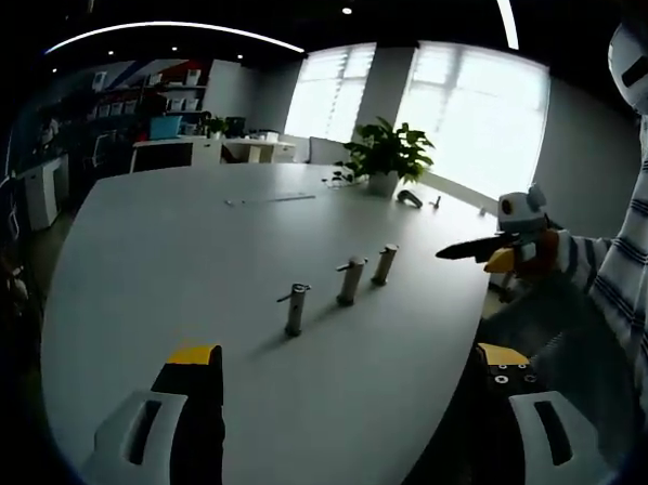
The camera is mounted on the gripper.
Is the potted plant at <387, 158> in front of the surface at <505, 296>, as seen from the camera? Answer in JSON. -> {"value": true}
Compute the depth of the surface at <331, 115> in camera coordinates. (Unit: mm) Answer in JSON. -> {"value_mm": 3285}
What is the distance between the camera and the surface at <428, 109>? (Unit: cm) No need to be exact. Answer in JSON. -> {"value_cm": 219}
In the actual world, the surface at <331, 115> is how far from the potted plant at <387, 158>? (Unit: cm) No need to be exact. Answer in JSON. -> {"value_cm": 290}
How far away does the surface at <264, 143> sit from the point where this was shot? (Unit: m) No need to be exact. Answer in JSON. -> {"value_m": 3.13}
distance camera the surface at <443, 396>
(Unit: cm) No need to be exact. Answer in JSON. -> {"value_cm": 18}
